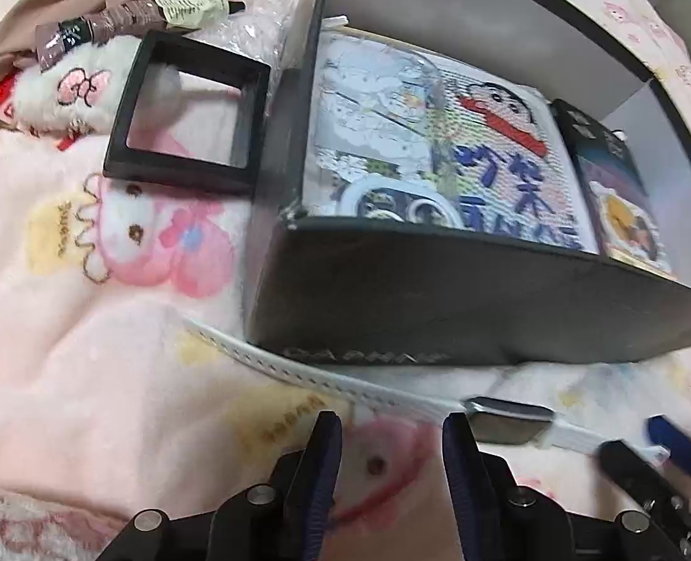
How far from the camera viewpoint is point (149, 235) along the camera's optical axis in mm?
157

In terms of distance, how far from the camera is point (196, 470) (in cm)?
12.6

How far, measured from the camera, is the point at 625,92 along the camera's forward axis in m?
0.275

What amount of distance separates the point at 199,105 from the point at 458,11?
0.650 feet

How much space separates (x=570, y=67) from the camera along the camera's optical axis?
0.263m

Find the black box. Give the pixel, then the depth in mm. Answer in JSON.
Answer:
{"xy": [454, 306], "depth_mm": 112}

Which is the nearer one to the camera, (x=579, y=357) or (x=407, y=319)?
(x=407, y=319)

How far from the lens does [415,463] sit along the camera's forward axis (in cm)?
15.0

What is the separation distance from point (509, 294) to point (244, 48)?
22.7 cm

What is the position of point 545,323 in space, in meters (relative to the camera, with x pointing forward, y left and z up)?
(0.132, -0.076, -0.015)

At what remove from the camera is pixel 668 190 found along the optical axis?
0.250 metres

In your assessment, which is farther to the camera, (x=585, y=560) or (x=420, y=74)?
(x=420, y=74)

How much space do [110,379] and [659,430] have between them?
321mm

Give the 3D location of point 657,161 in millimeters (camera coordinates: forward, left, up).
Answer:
(260, -285, 125)

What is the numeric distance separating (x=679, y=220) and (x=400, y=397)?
300mm

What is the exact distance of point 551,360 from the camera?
186 millimetres

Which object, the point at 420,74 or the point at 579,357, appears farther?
the point at 420,74

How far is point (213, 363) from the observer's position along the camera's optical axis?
0.146 m
